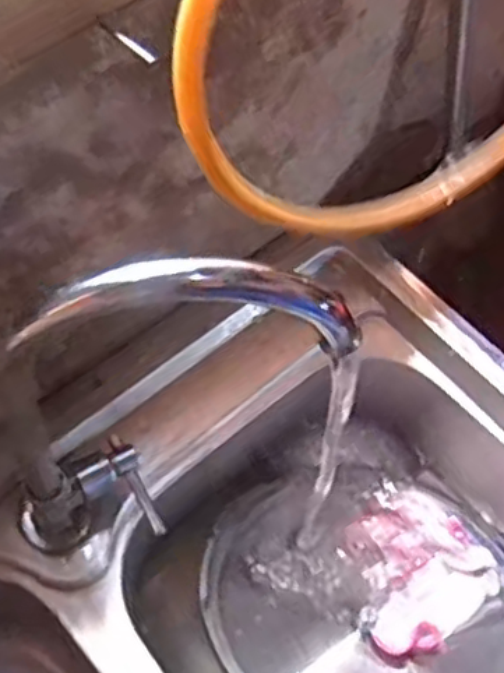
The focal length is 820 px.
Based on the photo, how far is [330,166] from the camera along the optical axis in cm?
65.3

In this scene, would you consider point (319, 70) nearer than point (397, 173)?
Yes

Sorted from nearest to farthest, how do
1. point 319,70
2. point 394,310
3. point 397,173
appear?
1. point 319,70
2. point 394,310
3. point 397,173

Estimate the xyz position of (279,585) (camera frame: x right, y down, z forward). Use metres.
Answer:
(0.022, 0.204, 0.682)

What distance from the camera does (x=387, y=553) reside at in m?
0.700

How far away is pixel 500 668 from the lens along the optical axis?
66.1 centimetres

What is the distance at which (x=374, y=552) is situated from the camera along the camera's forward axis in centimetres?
70.0

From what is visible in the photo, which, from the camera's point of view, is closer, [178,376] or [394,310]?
[178,376]

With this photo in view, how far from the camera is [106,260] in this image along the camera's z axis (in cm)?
51.3

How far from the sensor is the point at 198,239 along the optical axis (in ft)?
1.888

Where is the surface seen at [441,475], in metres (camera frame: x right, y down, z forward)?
(0.167, 0.122, 0.734)

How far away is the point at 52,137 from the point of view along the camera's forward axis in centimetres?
40.2

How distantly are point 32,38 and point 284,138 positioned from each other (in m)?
0.261

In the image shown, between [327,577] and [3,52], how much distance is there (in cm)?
50.2

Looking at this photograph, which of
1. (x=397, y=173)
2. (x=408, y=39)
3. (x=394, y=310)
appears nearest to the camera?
(x=408, y=39)

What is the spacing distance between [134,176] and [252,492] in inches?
12.87

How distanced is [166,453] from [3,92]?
32.0 centimetres

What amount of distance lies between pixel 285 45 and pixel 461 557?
0.444m

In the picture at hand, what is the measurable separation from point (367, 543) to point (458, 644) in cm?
10.3

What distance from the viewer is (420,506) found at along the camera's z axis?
713mm

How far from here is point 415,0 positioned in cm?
56.3

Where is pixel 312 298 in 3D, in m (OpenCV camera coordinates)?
(0.026, -0.017, 0.355)
